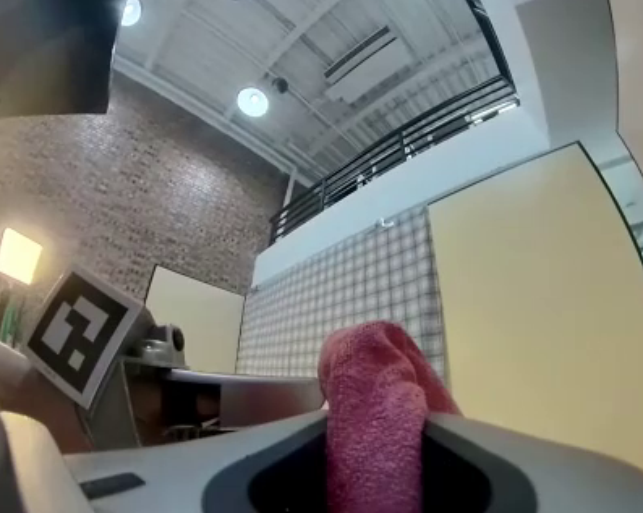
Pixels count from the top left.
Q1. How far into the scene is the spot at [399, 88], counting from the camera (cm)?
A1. 350.0

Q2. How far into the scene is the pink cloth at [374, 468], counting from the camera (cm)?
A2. 6.6

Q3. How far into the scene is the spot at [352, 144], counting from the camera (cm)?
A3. 454.0

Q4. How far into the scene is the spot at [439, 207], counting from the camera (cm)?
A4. 96.3

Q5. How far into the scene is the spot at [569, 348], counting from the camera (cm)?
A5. 41.5

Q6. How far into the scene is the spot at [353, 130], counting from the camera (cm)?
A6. 429.0

